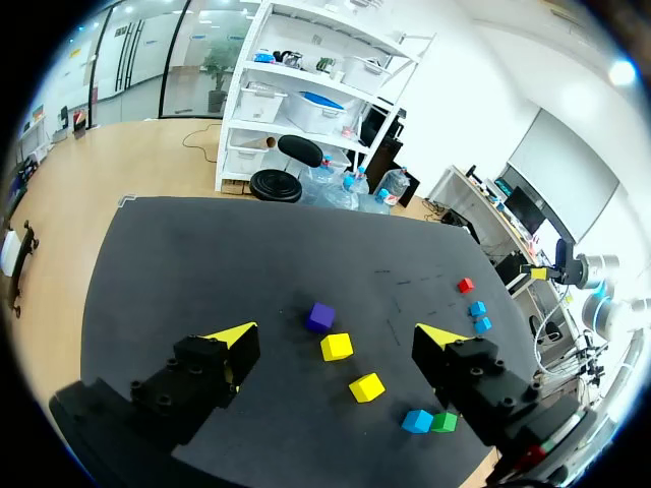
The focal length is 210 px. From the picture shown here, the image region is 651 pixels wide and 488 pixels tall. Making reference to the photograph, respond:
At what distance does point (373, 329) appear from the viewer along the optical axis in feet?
1.062

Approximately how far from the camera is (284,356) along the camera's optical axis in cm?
24.4

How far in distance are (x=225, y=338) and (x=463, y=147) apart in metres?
2.942

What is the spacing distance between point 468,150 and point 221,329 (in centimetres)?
300.7

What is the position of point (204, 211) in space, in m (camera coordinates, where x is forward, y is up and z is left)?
(0.339, 0.067, 0.240)

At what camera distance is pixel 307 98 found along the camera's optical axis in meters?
1.253

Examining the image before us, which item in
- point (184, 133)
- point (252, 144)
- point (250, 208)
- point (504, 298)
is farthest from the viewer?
point (184, 133)

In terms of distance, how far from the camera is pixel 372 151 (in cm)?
155.3

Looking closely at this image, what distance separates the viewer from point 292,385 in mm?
221

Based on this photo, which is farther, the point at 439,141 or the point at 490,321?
the point at 439,141

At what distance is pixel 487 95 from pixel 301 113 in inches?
89.17

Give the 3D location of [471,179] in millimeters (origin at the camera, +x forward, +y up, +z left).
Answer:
(2249, 889, -1752)

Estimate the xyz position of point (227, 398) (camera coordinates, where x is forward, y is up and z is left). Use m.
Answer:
(0.060, -0.058, 0.042)

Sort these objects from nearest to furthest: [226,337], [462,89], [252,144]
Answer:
[226,337] → [252,144] → [462,89]

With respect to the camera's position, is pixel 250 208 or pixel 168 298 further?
pixel 250 208

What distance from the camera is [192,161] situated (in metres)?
1.509

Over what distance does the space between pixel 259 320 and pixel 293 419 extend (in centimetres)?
13.8

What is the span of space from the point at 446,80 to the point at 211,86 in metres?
2.936

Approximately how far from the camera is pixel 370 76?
3.471 ft

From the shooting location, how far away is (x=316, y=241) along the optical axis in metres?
0.406

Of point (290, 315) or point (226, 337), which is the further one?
point (290, 315)

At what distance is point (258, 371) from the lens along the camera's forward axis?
21.6 cm

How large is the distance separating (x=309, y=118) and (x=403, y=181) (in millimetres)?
1153
